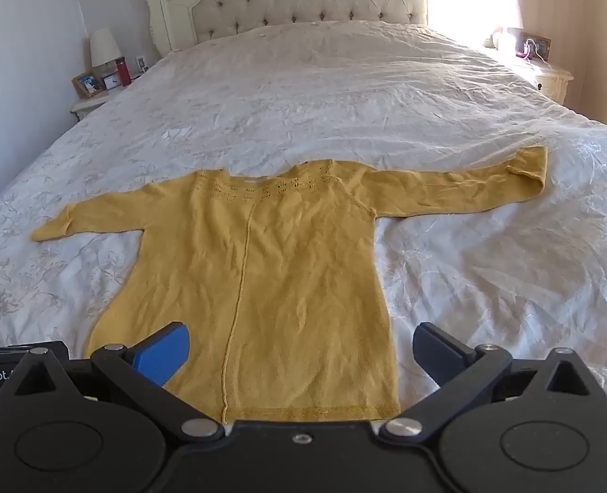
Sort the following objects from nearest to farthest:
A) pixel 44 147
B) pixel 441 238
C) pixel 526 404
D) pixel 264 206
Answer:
1. pixel 526 404
2. pixel 441 238
3. pixel 264 206
4. pixel 44 147

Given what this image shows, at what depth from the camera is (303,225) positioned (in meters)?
0.541

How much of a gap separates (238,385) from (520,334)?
0.332m

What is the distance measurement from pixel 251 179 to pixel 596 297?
60.9cm

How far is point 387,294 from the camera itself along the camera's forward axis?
429 mm

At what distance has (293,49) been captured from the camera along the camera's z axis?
1.366 m

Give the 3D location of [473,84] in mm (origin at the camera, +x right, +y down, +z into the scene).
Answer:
(561, -534, 945)

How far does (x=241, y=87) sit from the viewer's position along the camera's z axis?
44.08 inches

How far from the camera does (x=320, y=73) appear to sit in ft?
3.778

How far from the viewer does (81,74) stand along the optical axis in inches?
64.84

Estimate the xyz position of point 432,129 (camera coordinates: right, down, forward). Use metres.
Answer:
(0.301, -0.275, 0.735)

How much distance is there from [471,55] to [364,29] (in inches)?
19.98

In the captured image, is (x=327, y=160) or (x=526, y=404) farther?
(x=327, y=160)

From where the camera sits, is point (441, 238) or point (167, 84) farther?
point (167, 84)

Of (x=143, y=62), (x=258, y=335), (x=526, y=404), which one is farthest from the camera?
(x=143, y=62)

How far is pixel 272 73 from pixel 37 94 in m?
1.384

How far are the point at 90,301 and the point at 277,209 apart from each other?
345 millimetres

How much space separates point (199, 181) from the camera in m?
0.661

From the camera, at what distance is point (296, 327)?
1.314ft

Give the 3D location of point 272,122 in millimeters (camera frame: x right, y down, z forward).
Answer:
(-78, -313, 831)

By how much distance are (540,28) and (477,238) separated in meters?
1.963

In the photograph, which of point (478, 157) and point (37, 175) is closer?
point (478, 157)

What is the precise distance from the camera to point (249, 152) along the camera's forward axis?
73.2 centimetres
